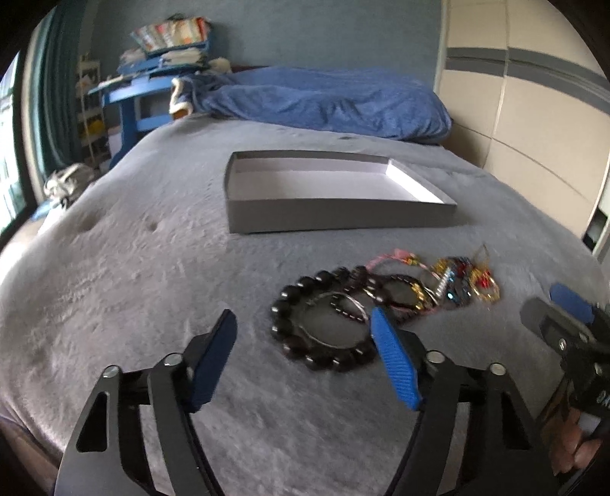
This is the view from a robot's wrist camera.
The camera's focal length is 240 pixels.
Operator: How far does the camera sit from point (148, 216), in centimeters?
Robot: 23.7
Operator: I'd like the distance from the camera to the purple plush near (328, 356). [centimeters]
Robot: Purple plush not visible
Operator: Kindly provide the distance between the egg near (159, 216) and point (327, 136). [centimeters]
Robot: Not in the image
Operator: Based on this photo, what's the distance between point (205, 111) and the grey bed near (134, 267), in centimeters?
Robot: 98.3
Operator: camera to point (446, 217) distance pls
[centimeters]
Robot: 27.2
